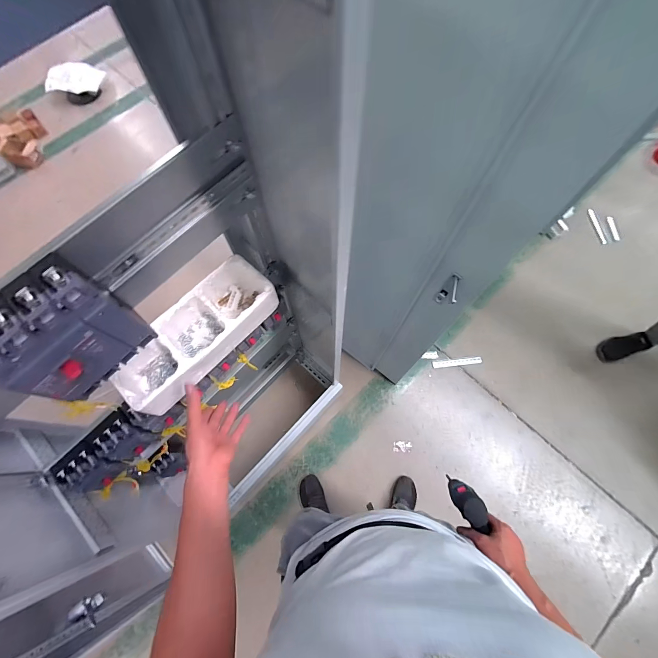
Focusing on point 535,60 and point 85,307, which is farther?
point 535,60

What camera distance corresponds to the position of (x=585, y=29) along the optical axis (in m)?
0.483

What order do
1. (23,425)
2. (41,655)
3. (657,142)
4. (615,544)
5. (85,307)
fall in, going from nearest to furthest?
(85,307)
(41,655)
(23,425)
(615,544)
(657,142)

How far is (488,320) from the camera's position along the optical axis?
1684 mm

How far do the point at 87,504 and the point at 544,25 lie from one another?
120.4 centimetres

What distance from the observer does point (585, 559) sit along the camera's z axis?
4.207ft

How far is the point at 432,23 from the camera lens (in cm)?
60.6

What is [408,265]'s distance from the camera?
97.8cm

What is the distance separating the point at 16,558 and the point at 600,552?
187.6 centimetres

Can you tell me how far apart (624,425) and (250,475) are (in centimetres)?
165.2

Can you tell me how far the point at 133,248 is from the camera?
0.435m

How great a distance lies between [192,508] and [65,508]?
15.46 inches

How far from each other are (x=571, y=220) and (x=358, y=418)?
4.998ft

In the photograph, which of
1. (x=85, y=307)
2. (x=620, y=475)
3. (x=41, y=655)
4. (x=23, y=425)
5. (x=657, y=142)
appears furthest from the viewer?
(x=657, y=142)

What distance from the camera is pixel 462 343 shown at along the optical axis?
170.4 cm

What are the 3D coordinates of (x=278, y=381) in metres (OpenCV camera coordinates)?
(-0.248, 0.256, 1.509)

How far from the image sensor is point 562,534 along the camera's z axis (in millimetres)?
1321

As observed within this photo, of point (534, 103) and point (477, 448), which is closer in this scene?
point (534, 103)

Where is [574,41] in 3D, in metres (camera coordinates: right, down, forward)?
(0.352, -0.411, 0.495)

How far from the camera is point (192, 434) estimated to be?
47.4 cm

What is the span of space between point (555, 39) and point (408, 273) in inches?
22.35

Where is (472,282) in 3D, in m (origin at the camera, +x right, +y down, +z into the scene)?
(0.416, -0.133, 0.963)

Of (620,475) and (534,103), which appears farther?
(620,475)
